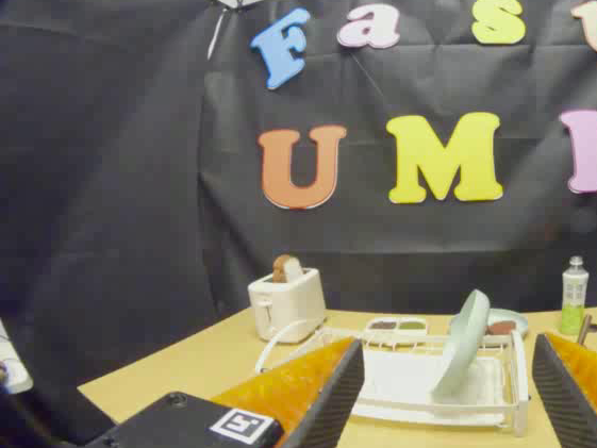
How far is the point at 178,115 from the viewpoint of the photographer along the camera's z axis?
1186mm

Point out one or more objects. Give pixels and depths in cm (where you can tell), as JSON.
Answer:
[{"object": "green bottle", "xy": [574, 296], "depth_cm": 56.2}, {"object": "small plate", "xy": [507, 322], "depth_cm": 70.3}, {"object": "white toaster", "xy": [286, 302], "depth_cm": 79.5}, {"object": "pale green plate", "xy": [461, 345]}, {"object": "white dish rack", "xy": [443, 390]}, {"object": "small white basket", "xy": [396, 330]}]

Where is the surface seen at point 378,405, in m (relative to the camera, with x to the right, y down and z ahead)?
(0.082, 0.299, 0.422)

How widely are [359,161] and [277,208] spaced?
1.114 feet

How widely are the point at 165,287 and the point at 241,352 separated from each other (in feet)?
1.69

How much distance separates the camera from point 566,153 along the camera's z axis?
30.42 inches

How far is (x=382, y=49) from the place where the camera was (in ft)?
3.38

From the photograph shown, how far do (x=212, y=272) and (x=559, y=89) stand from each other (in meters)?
1.43

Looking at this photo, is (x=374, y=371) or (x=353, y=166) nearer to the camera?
(x=374, y=371)

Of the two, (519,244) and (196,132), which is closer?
(519,244)

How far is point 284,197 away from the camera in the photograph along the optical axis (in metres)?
1.19

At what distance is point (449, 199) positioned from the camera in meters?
0.95

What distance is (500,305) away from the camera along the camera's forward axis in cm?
88.8

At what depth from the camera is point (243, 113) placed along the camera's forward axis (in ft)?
4.07

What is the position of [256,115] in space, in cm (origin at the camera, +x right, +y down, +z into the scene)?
(-18.5, -44.7, 123.4)

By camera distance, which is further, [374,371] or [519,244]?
[519,244]

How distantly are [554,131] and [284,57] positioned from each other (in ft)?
3.33

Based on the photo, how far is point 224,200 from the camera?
124.3 centimetres
